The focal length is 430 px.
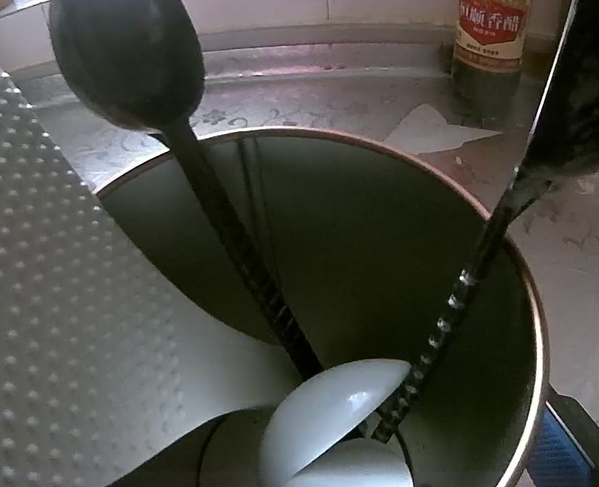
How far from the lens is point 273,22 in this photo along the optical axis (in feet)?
1.200

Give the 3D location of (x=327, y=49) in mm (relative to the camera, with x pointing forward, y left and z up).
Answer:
(375, -26, 179)

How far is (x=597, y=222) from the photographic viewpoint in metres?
0.238

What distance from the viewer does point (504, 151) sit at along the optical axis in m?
0.292

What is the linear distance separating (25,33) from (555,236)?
52.2 cm

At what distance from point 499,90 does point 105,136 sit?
341 mm

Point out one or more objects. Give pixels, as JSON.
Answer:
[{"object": "black spoon", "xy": [125, 35]}, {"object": "round holder", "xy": [514, 456]}]

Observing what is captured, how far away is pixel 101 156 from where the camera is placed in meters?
0.324

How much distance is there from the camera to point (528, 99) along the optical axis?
34.1 centimetres

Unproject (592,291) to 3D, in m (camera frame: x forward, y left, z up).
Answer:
(0.204, -0.164, -0.030)

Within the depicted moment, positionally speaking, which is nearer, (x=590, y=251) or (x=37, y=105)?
(x=590, y=251)

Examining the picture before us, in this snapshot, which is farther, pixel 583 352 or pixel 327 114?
pixel 327 114

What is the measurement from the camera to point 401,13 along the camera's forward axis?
350mm

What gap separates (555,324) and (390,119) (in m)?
0.200

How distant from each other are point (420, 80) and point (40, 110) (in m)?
0.398

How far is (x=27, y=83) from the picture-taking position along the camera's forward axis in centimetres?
39.7

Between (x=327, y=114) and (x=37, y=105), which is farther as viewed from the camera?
(x=37, y=105)

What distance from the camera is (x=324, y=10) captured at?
1.165ft
